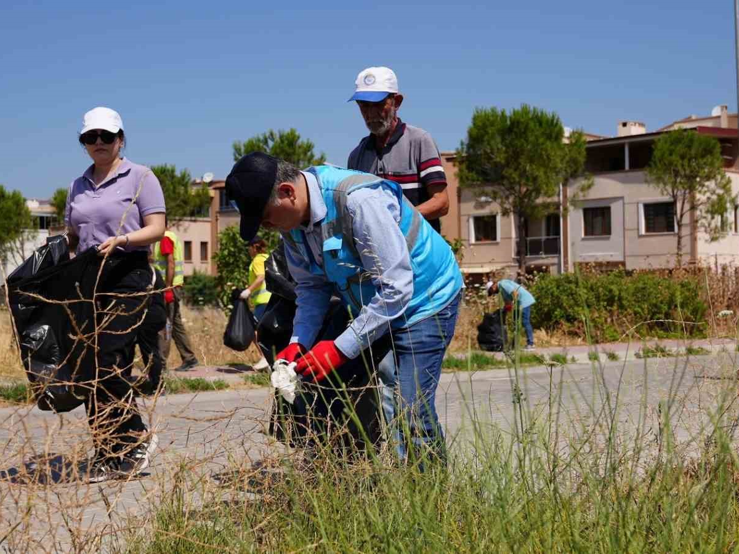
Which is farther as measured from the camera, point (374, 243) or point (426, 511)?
point (374, 243)

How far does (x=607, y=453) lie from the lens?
3.04m

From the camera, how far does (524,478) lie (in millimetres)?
2965

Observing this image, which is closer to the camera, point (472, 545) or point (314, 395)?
point (472, 545)

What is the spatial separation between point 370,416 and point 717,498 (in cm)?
141

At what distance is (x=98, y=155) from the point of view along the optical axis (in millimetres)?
5551

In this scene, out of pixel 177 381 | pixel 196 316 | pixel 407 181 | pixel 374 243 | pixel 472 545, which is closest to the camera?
pixel 472 545

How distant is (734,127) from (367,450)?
58.1 meters

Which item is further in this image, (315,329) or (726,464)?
(315,329)

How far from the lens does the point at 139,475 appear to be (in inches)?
145

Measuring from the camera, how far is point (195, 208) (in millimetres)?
69692

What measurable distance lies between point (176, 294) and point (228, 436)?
918cm

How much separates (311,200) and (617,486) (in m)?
1.50

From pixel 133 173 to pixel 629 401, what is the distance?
117 inches

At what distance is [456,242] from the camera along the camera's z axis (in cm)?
2618

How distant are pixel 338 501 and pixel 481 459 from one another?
1.49 ft

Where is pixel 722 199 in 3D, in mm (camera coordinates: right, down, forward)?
(17181, -3791, 50285)

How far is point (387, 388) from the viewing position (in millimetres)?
3738

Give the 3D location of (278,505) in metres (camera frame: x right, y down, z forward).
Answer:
(-0.29, 0.72, 3.22)

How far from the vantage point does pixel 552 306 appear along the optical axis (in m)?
20.0

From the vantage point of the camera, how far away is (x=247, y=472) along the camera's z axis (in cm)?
323

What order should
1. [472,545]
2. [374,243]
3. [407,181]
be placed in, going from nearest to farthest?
1. [472,545]
2. [374,243]
3. [407,181]

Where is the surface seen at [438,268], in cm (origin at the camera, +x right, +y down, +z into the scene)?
(27, -3, 403)
